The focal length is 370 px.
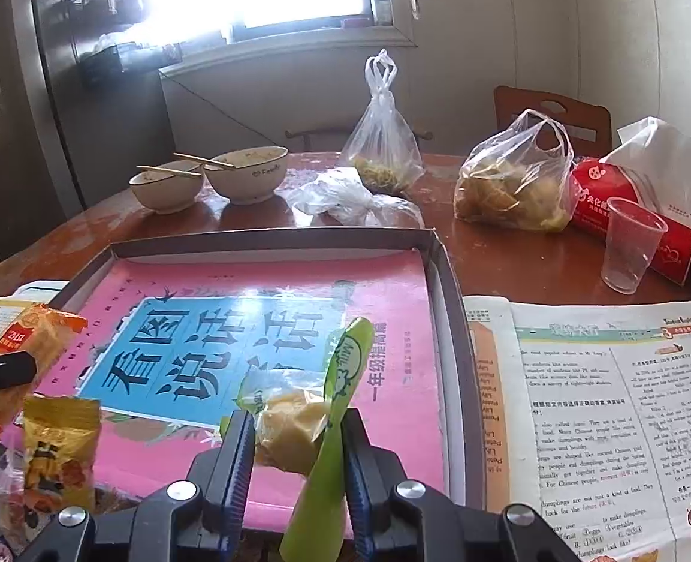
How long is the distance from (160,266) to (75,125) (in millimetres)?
797

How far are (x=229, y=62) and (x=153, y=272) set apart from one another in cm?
114.5

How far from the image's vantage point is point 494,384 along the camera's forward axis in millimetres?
200

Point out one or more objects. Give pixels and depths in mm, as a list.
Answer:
- green-wrapped sweet (302, 434): 100 mm
- shallow pink-lined grey box (452, 290): 221 mm

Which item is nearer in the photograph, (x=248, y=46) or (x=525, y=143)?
(x=525, y=143)

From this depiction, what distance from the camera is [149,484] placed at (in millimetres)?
139

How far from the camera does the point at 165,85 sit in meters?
1.13

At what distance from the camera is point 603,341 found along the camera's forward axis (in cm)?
22.1

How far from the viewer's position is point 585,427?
6.60 inches

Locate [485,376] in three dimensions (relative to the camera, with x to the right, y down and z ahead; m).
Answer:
(0.086, 0.055, 0.205)

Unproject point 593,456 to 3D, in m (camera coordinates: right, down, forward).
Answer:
(0.141, 0.089, 0.152)

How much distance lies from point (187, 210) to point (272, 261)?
24.7 centimetres

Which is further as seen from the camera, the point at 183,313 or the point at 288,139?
the point at 288,139

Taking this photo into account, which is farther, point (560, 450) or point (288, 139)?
point (288, 139)

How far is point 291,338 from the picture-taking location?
22.6 cm

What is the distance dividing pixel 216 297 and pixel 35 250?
44.7cm

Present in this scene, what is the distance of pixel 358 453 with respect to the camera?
0.297ft

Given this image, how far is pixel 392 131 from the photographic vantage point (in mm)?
442
